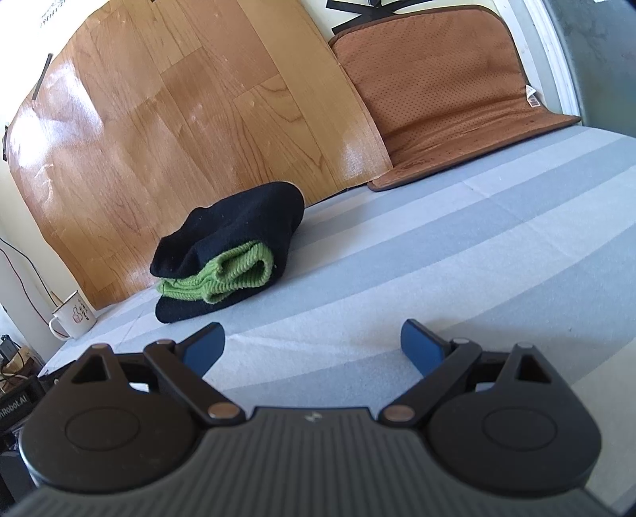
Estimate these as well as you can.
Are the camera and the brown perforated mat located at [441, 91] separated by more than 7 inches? yep
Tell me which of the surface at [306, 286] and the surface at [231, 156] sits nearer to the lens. the surface at [306, 286]
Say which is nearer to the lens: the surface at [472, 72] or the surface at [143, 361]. the surface at [143, 361]
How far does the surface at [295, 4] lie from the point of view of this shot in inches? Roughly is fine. around 13 inches
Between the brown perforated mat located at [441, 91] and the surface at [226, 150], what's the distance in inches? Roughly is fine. around 14 inches
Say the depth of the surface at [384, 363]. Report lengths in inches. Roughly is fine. around 6 inches
